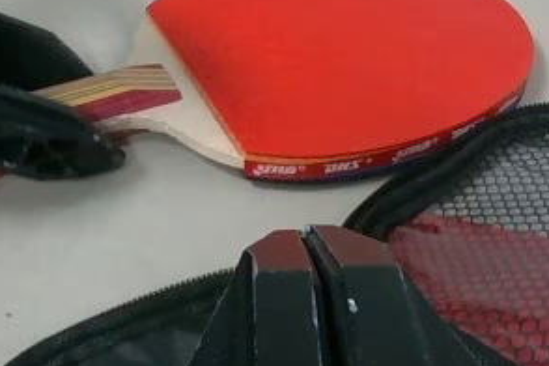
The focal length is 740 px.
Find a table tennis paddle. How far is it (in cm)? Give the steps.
Location: (322, 64)
Opposite edges: (43, 90), (533, 49)
Size in pixels = sqrt((533 - 43)^2 + (90 - 49)^2) = 492 px
Actual size: about 18.1 cm
Distance from the camera = focal length * actual size / size in pixels = 740 * 18.1 / 492 = 27.2 cm
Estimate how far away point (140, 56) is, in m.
0.289
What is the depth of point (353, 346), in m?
0.068
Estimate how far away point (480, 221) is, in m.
0.221
